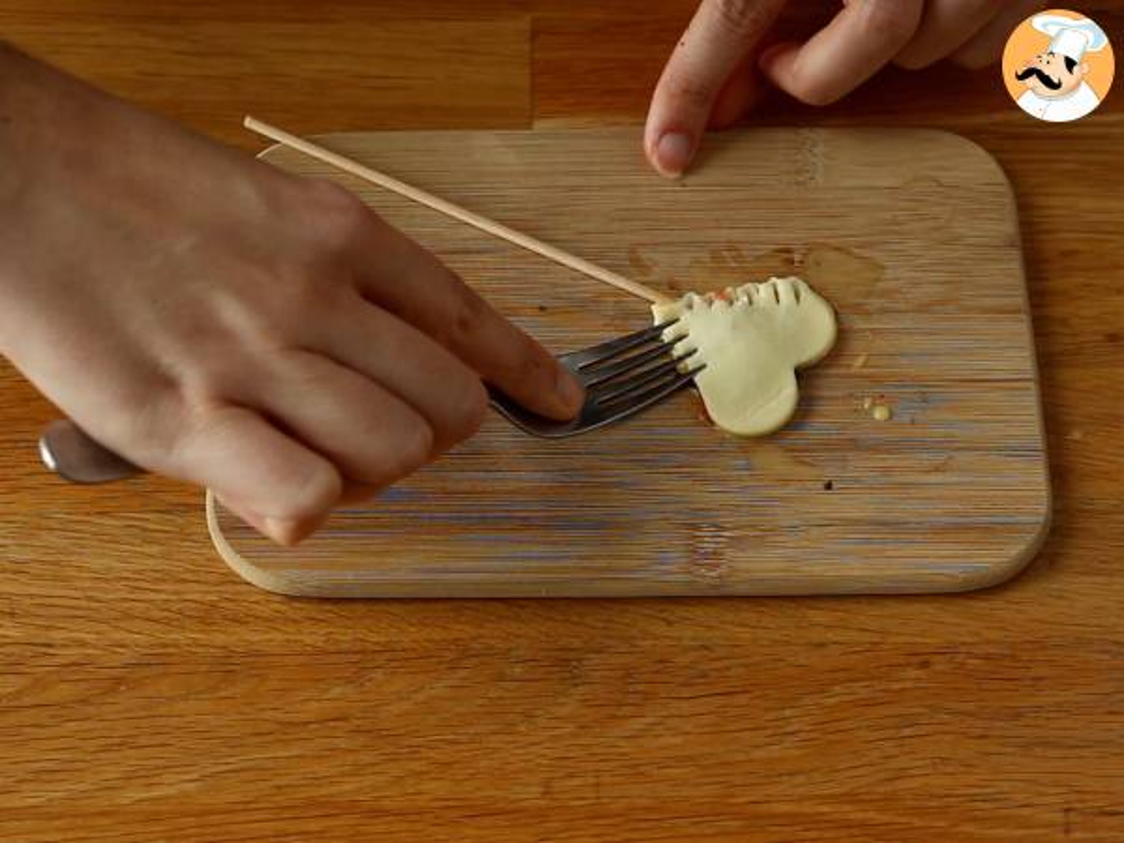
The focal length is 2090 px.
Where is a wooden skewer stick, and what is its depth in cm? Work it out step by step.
Location: (454, 210)
Edges: (244, 120), (664, 300)
Size in the image = √((664 - 244)² + (300 - 120)²) = 457 px
Real size ≈ 13.5 cm
Depth = focal length × real size / size in the image = 2090 × 13.5 / 457 = 61.7 cm
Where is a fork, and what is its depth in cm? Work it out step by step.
Location: (596, 371)
Edges: (45, 461), (703, 366)
Size in the image = √((703 - 45)² + (461 - 366)²) = 665 px
Real size ≈ 18.7 cm
Depth = focal length × real size / size in the image = 2090 × 18.7 / 665 = 58.8 cm
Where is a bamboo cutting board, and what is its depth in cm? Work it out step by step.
Location: (669, 459)
Edges: (208, 499), (1029, 336)
Size in the image = √((1029 - 208)² + (499 - 336)²) = 837 px
Real size ≈ 23.7 cm
Depth = focal length × real size / size in the image = 2090 × 23.7 / 837 = 59.2 cm
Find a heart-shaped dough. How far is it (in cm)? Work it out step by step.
Location: (750, 347)
Edges: (682, 368), (834, 313)
Size in the image = √((834 - 682)² + (368 - 313)²) = 162 px
Real size ≈ 4.6 cm
Depth = focal length × real size / size in the image = 2090 × 4.6 / 162 = 59.3 cm
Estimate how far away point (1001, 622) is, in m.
0.576
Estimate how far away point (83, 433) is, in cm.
50.4
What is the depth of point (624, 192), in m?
0.624
